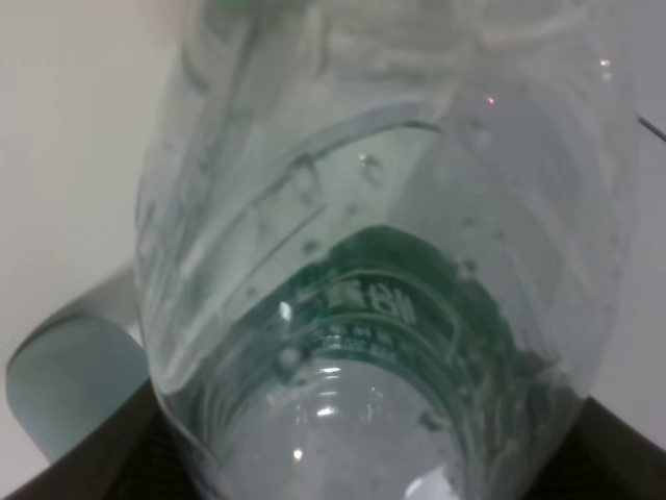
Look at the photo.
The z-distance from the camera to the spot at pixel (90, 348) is 32 centimetres.
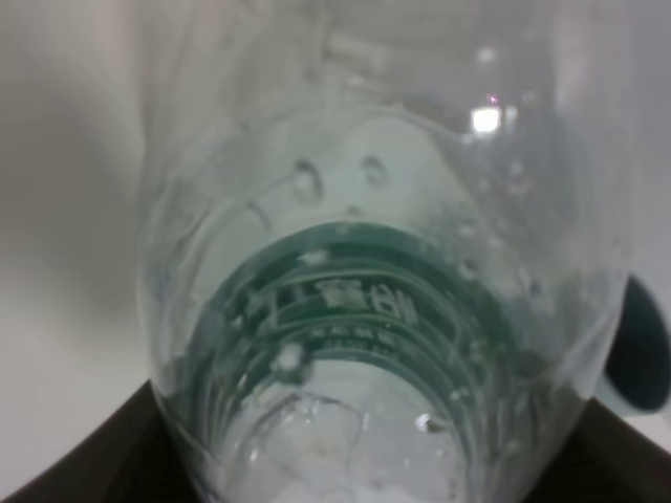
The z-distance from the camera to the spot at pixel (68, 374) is 23 centimetres.
